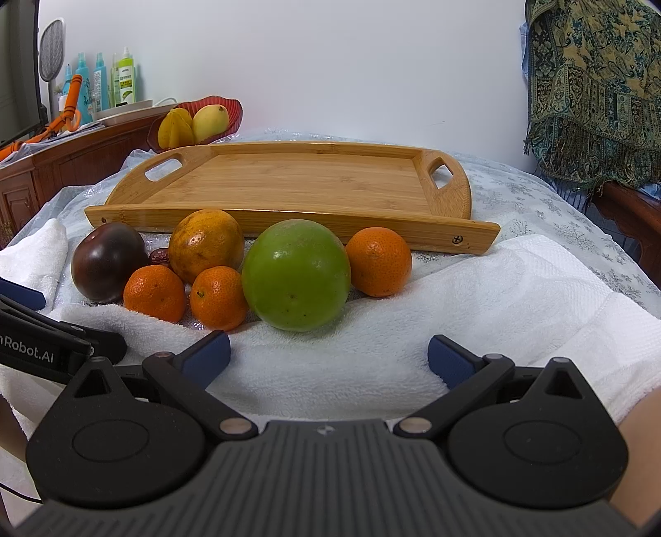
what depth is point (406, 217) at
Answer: about 20.4 centimetres
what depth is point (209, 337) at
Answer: about 11.6 centimetres
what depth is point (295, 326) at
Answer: about 14.8 centimetres
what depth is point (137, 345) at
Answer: about 14.1 centimetres
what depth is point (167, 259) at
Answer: about 19.5 centimetres
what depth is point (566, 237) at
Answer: about 25.2 centimetres
